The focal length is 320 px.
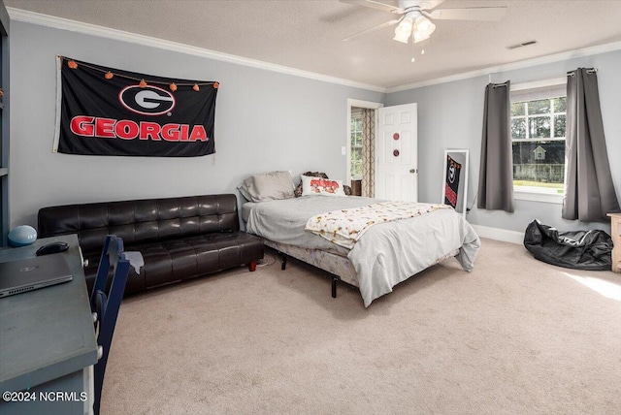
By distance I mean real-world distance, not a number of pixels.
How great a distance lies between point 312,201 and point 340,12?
2.04m

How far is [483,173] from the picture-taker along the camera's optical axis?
4.71 m

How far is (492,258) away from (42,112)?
4949 mm

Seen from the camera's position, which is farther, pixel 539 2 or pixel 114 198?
pixel 114 198

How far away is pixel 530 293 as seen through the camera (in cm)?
287

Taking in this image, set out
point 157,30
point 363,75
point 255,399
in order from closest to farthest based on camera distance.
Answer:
point 255,399, point 157,30, point 363,75

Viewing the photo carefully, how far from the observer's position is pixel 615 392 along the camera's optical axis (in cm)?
165

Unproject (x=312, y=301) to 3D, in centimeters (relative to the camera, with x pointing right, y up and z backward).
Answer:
(2, -81, -277)

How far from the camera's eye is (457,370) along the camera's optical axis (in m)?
1.84

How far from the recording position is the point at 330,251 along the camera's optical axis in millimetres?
2807

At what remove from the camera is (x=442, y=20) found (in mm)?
3021

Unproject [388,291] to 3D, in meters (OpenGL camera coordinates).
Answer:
(0.61, -0.66, -2.52)

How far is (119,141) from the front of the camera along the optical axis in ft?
10.9

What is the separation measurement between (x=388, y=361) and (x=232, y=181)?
117 inches

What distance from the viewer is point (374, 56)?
407cm

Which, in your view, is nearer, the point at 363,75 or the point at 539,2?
the point at 539,2

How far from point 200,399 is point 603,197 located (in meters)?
4.55

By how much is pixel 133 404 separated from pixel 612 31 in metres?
5.12

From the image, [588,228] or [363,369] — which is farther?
[588,228]

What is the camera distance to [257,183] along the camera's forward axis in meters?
4.12

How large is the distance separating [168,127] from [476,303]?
3.55 m

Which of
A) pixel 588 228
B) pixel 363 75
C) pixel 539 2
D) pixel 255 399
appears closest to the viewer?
pixel 255 399

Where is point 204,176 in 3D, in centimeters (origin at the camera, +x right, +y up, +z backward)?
(-130, 37, -395)
